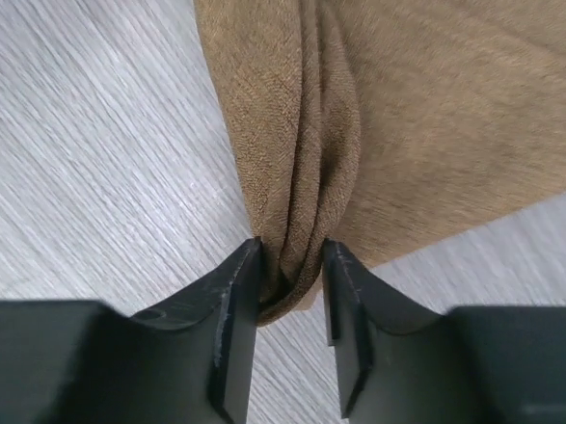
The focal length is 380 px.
The distance from the fingertips to the tan-brown cloth napkin located at x=402, y=110 is 0.078 m.
